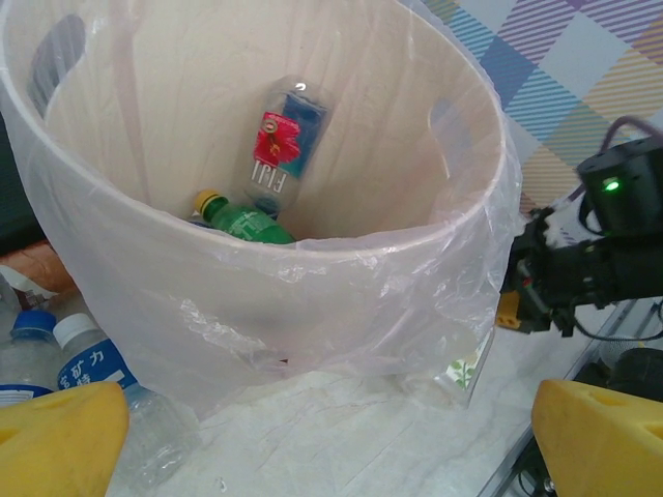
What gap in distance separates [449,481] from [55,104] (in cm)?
45.7

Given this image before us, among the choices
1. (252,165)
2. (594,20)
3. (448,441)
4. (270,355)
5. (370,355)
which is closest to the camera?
(270,355)

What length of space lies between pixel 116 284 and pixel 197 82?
0.799 feet

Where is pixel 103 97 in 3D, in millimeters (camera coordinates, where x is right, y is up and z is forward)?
(-153, 105, 277)

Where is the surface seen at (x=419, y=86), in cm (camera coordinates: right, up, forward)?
(7.1, 12.5, 30.9)

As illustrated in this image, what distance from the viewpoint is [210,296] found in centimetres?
14.6

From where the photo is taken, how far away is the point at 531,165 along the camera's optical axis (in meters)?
0.711

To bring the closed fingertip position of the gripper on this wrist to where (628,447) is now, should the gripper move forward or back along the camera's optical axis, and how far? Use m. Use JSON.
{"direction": "back", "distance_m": 0.028}

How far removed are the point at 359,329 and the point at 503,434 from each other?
382 millimetres

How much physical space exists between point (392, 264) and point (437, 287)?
3.7 centimetres

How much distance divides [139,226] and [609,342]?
25.77 inches

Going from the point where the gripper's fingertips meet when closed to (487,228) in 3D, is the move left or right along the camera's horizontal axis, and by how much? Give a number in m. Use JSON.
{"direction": "right", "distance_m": 0.076}

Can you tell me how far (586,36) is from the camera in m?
0.580

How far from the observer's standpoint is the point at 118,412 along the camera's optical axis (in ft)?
0.296

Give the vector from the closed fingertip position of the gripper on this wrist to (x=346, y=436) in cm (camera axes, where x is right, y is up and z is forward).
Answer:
(2.0, -15.1, 31.2)

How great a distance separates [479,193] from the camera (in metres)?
0.199

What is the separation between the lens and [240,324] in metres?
0.155

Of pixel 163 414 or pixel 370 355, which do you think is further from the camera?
pixel 163 414

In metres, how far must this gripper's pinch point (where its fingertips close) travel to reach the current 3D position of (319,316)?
0.063

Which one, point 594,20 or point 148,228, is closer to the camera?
point 148,228

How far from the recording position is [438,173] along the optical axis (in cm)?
29.6

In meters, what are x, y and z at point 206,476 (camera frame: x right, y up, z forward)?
(-0.104, -0.199, 0.353)

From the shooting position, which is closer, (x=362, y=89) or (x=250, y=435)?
(x=362, y=89)

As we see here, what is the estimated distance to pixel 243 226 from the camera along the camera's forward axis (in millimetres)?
380

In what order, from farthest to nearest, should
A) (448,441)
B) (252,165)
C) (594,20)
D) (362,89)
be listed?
(594,20) > (448,441) > (252,165) > (362,89)

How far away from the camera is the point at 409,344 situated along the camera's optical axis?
0.653ft

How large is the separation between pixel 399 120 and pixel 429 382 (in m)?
0.292
